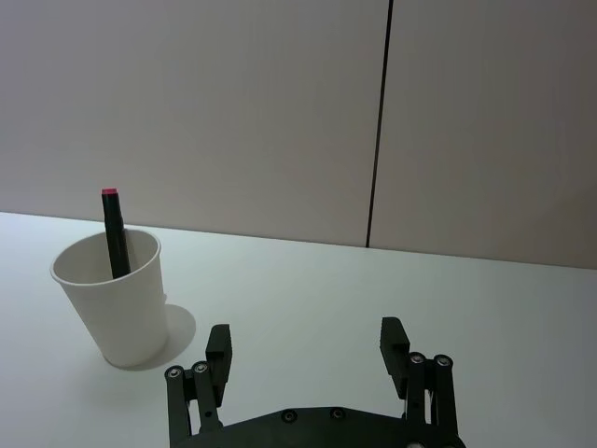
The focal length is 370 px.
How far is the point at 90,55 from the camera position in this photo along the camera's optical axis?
0.471 meters

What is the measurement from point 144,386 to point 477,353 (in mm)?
327

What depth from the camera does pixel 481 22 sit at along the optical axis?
1.189 feet

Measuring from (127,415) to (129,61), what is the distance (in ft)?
1.340

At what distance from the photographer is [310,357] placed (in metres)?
0.370

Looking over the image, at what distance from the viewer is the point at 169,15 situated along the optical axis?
427 millimetres

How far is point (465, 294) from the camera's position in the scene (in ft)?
1.449

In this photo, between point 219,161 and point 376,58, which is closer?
point 376,58

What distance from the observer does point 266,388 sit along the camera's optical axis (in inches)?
13.42

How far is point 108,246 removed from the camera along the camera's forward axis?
345 mm

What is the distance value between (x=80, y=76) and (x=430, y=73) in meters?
0.445

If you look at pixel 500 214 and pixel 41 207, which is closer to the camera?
pixel 500 214

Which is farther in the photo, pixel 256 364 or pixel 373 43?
pixel 373 43

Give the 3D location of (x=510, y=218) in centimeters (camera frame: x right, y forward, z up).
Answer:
(27.1, 46.0, 0.7)

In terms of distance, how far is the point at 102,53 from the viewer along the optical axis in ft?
1.530

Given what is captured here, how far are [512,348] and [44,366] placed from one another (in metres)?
0.473

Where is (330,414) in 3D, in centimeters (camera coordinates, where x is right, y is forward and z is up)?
(1.1, 11.3, -5.9)
